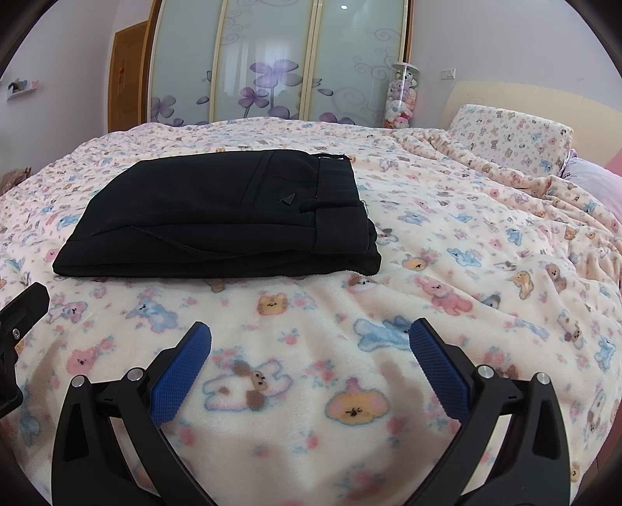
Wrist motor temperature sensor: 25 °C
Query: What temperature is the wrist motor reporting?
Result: 25 °C
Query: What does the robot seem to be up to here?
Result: It seems to be folding or handling clothing on a bed.
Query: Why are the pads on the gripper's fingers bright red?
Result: They aren't red; the pads on the gripper's fingers are blue.
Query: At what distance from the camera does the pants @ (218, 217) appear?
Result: 17.8 cm
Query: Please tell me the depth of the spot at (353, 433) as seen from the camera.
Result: 7.9 cm
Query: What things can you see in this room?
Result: Folded black garment, bed, patterned bedding, pillows, wardrobe, door, wall shelf, gripper
